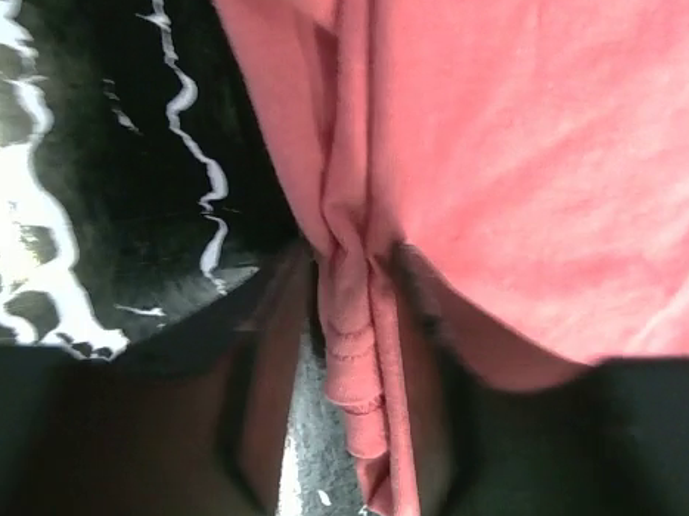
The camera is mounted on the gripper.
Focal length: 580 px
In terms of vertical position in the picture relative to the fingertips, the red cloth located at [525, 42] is further up.
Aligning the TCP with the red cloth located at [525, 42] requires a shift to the right.
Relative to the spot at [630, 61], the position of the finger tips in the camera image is lower.
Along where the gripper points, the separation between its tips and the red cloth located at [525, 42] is 2.1 cm.
